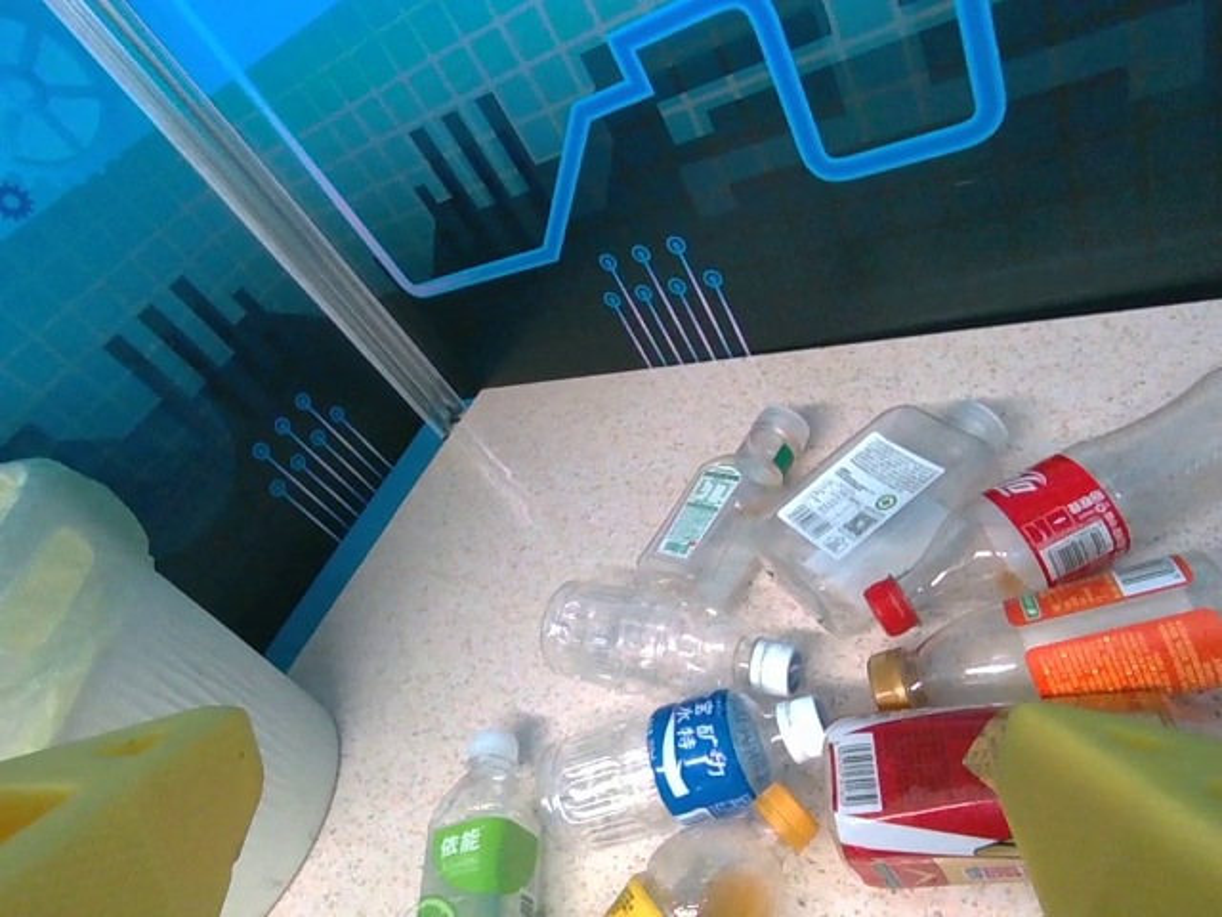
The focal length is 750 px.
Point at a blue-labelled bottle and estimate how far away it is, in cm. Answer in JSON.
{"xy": [694, 763], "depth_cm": 37.5}
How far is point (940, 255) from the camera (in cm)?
54.5
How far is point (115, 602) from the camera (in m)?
0.453
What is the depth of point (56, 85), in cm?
65.1
